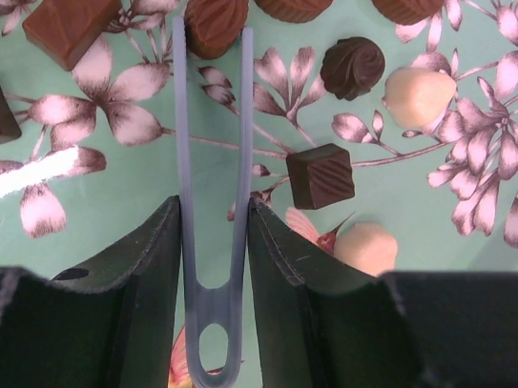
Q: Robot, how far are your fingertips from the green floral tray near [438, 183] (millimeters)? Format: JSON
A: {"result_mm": 134}
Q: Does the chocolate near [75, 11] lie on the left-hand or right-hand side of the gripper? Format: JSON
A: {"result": "left"}
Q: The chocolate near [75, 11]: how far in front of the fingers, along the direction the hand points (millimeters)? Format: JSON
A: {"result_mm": 47}
